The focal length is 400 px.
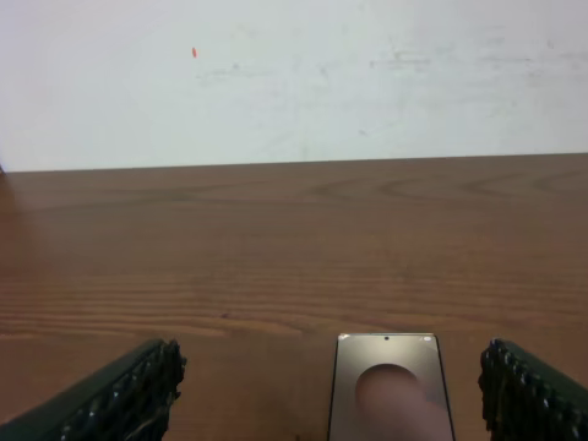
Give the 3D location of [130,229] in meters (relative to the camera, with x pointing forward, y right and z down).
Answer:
(0.489, -0.191, 0.011)

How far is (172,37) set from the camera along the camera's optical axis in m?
0.547

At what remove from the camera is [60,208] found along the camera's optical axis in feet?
1.820

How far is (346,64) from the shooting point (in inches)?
21.22

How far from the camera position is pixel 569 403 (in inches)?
2.40

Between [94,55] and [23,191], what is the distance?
22.3cm

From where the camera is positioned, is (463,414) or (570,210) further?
(570,210)

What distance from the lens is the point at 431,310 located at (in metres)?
0.326

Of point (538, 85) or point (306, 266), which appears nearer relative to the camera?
point (306, 266)

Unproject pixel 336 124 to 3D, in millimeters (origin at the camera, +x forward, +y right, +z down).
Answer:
(585, 64, -142)

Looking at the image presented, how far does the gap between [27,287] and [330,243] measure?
0.988 ft

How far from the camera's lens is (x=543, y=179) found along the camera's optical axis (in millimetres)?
505

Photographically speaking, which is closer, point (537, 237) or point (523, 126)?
point (537, 237)

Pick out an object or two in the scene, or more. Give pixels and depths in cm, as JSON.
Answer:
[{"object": "phone", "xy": [386, 386], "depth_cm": 26.1}]

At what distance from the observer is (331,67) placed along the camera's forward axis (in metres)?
0.544

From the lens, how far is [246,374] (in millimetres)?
293

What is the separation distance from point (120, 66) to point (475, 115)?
50.9 cm
